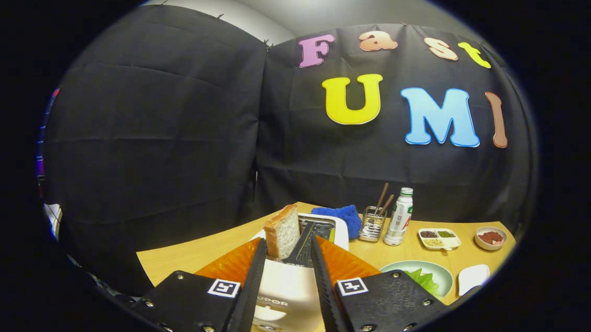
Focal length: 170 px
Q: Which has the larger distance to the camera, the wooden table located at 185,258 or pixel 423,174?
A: Pixel 423,174
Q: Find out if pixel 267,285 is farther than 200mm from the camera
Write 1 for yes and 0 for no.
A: 0
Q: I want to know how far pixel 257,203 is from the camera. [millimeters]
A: Roughly 1096mm
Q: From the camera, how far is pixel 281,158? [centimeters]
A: Roughly 97cm
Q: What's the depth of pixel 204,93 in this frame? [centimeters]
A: Roughly 73cm
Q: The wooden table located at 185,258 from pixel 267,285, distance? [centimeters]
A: Roughly 34cm
